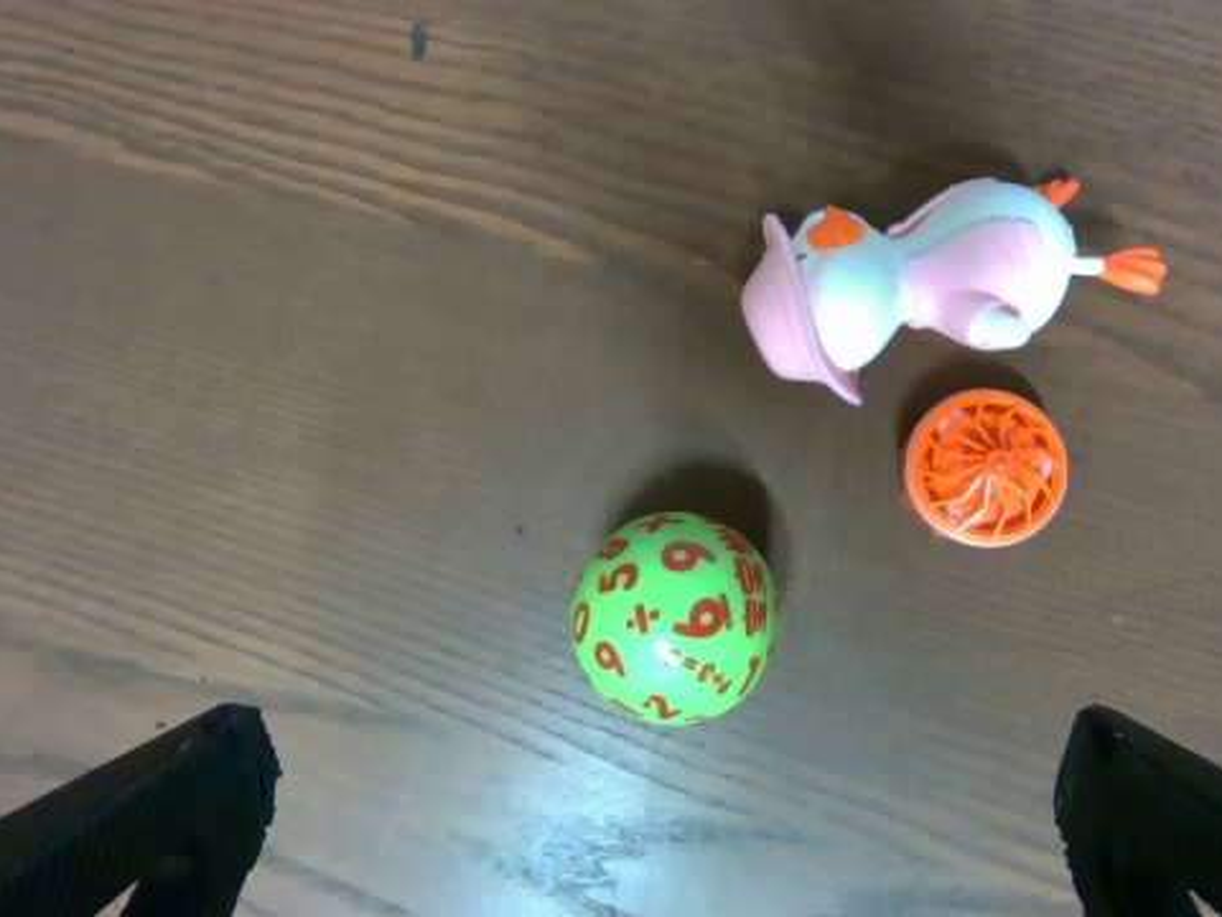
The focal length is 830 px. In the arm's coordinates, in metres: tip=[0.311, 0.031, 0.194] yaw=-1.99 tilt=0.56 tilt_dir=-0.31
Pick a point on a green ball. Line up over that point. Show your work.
Green ball: at (675, 612)
Going straight down, the gripper lands at: (678, 626)
Gap right in the image ~ -0.001 m
Gap up in the image ~ 0.004 m
Image right, in the arm's axes = (cos(yaw), sin(yaw)) = (cos(-1.99), sin(-1.99)) = (-0.407, -0.913)
Image up, in the arm's axes = (-sin(yaw), cos(yaw)) = (0.913, -0.407)
Move = gap right * image right + gap up * image up = -0.001 * (-0.407, -0.913) + 0.004 * (0.913, -0.407) = (0.004, -0.001) m
New position = tip + move = (0.311, 0.031) + (0.004, -0.001) = (0.315, 0.030) m
Distance to move = sqrt(0.004**2 + (-0.001)**2) = 0.004 m
Lined up before the move (within 0.02 m)? 0.004 < 0.02, so yes
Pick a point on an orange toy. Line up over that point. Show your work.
Orange toy: at (986, 454)
Going straight down, the gripper lands at: (678, 626)
Gap right in the image ~ 0.100 m
Gap up in the image ~ 0.053 m
Image right, in the arm's axes = (cos(yaw), sin(yaw)) = (cos(-1.99), sin(-1.99)) = (-0.407, -0.913)
Image up, in the arm's axes = (-sin(yaw), cos(yaw)) = (0.913, -0.407)
Move = gap right * image right + gap up * image up = 0.100 * (-0.407, -0.913) + 0.053 * (0.913, -0.407) = (0.008, -0.113) m
New position = tip + move = (0.311, 0.031) + (0.008, -0.113) = (0.319, -0.082) m
Distance to move = sqrt(0.008**2 + (-0.113)**2) = 0.113 m
Lined up before the move (within 0.02 m)? 0.113 >= 0.02, so no
